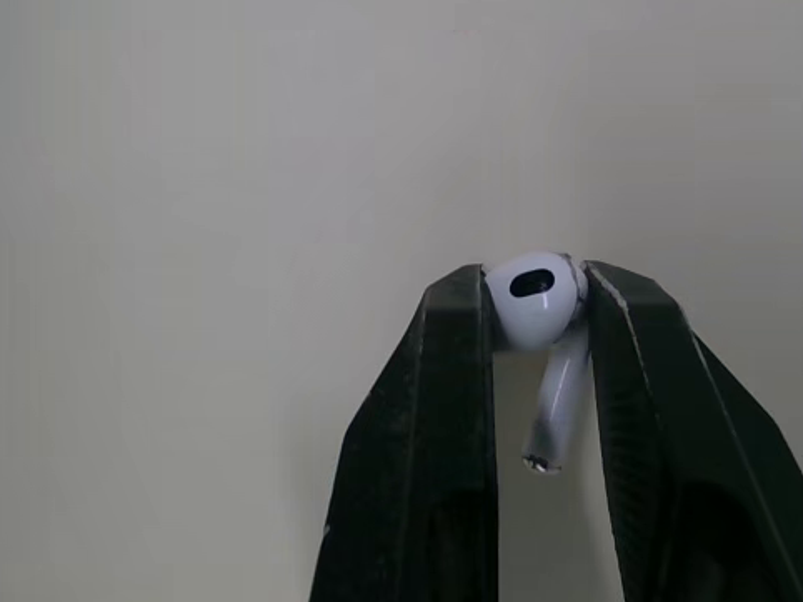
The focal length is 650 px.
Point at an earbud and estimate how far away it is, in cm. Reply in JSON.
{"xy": [538, 290], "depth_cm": 9.3}
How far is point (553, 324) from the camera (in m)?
0.092
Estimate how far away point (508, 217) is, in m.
0.110
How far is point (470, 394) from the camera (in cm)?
6.8
